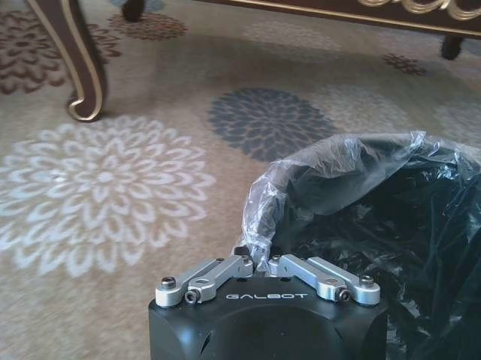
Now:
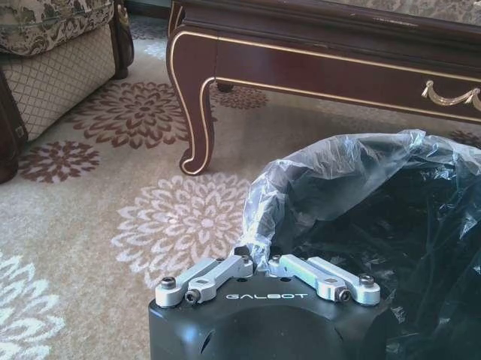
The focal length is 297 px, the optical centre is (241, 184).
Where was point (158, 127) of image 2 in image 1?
[42, 67]
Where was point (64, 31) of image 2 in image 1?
out of view
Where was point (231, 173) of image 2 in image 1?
[138, 115]
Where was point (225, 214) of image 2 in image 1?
[130, 163]
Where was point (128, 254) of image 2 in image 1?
out of view
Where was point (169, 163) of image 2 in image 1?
[55, 109]
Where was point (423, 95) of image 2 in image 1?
out of view
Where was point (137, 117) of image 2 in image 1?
[10, 55]
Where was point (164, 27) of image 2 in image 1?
out of view
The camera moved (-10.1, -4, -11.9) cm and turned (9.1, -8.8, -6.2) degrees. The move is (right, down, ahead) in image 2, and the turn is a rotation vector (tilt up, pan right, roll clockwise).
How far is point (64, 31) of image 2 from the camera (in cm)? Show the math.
Match in image 1: out of view, so can't triangulate
Depth: about 84.5 cm
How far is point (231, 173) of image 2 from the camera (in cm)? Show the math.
Match in image 1: (138, 115)
Lens distortion: small
With the camera's turn undone = (138, 115) rotated by (-9.1, 8.8, 6.2) degrees = (194, 157)
Shift in x = 194 - 231 = -37 px
Pixels from centre = 194 - 241 = -47 px
Depth = (focal length * move right - pixels from centre * move ahead) / shift = (297 * (-10.1) - (-47) * (-11.9)) / (-37) = (-2999.7 - 559.3) / (-37) = -3559 / (-37) = 96.2 cm
